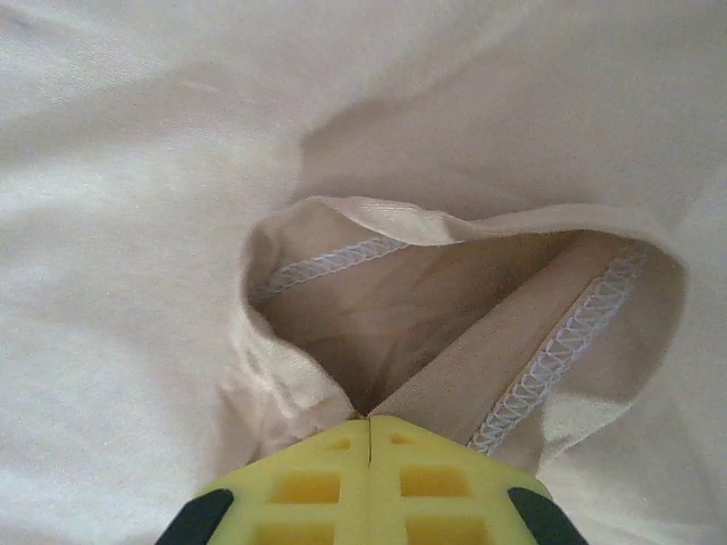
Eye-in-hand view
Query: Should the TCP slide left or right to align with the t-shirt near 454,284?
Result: right
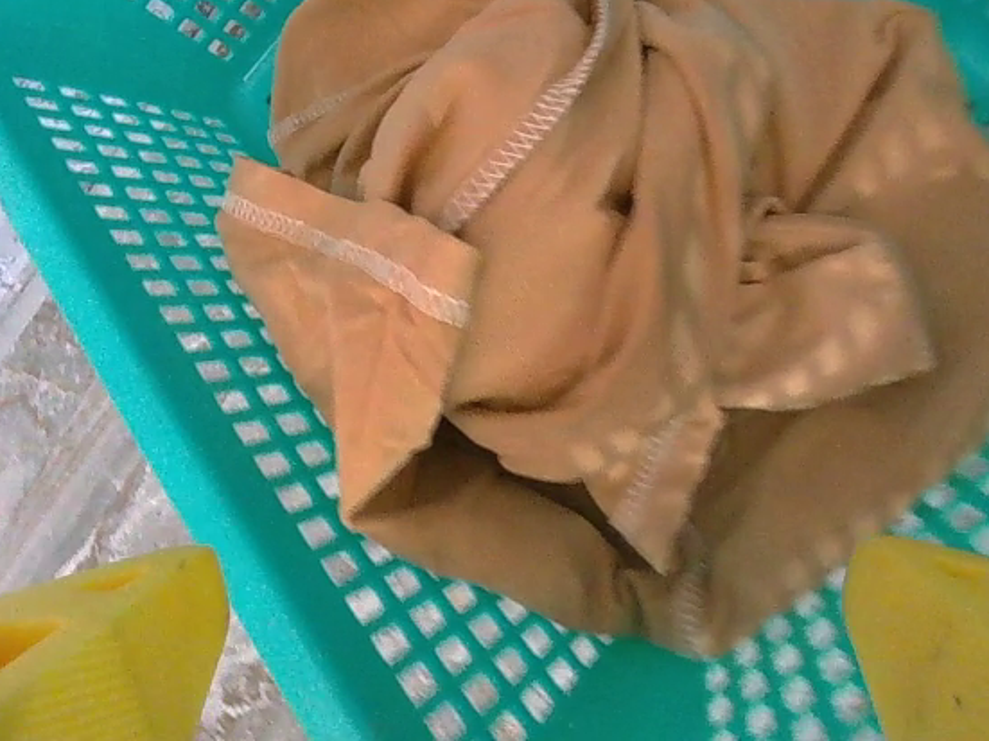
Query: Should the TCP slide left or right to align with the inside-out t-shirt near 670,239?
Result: right
